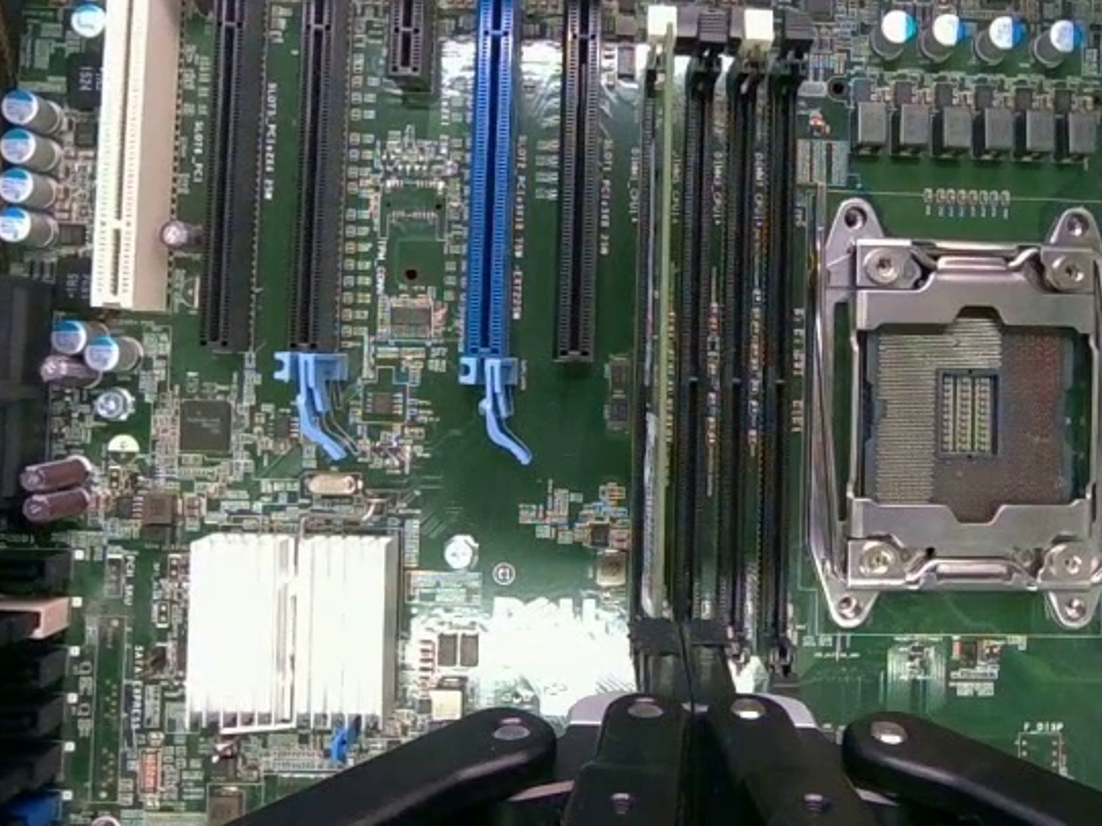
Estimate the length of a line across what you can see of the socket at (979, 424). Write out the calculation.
Actual span ≈ 8.3 cm
Endpoints: (976, 588), (984, 243)
Span in pixels = √((984 - 976)² + (588 - 243)²) = 345 px
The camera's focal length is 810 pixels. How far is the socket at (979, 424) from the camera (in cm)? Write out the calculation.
Distance = focal length × actual span / span in pixels = 810 × 8.3 / 345 = 19.5 cm
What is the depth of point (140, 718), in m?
0.19
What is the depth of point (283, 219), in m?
0.19
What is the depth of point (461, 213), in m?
0.19
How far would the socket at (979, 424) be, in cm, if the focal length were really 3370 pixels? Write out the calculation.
Distance = focal length × actual span / span in pixels = 3370 × 8.3 / 345 = 81.1 cm
